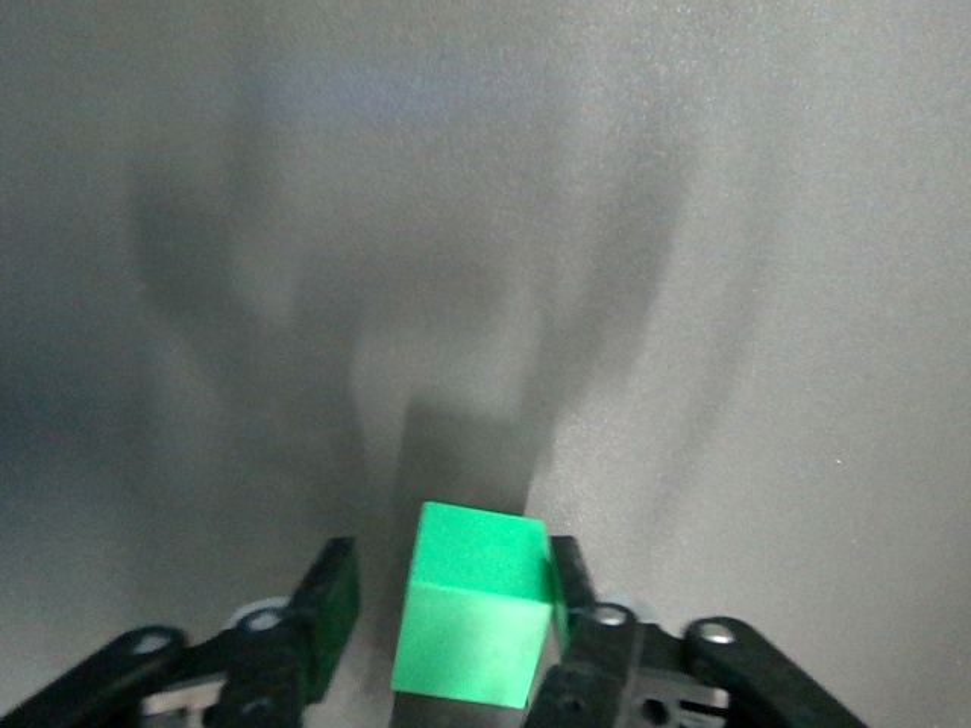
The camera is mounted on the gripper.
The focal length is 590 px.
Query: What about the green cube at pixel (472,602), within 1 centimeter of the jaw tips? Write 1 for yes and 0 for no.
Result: 0
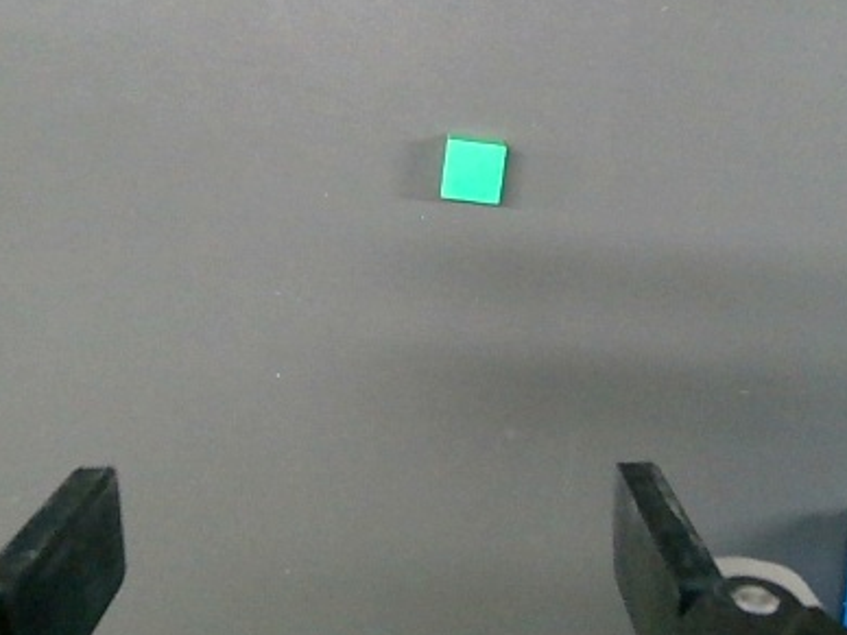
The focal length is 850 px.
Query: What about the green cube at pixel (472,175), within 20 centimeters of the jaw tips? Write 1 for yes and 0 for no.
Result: 0
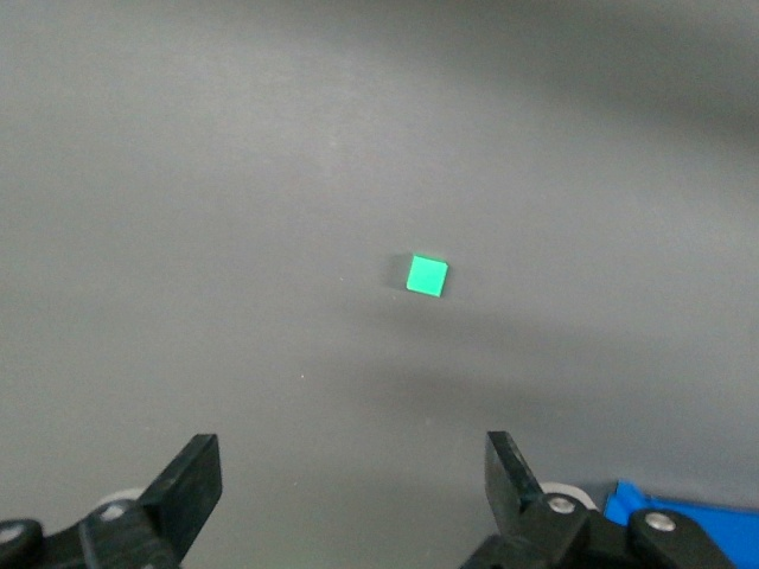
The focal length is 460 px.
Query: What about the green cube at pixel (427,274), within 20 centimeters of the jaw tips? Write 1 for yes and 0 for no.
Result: 0
